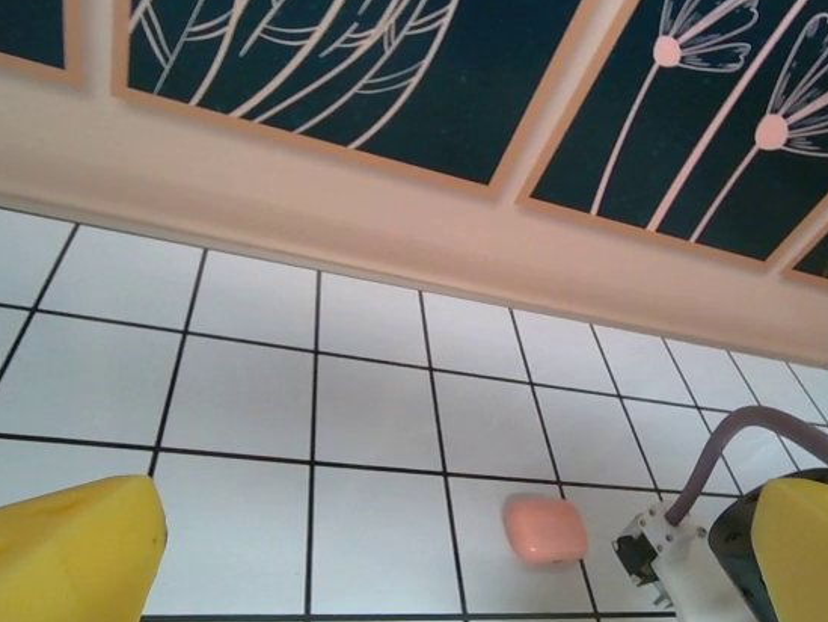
Is the coral-salmon case at [542, 529]'s width under 33 mm? Answer yes or no.
No
depth of the coral-salmon case at [542, 529]
Reply in plain English.
The depth is 422 mm.
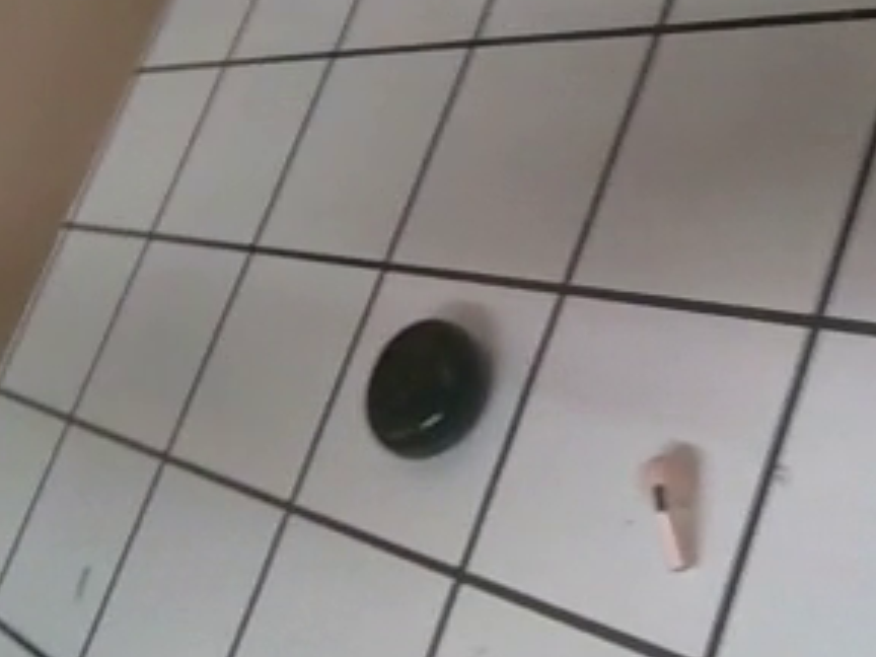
Is the round black case at [427, 384]'s width under 20 mm? Answer yes or no.
No
depth of the round black case at [427, 384]
Reply in plain English.
The depth is 406 mm.
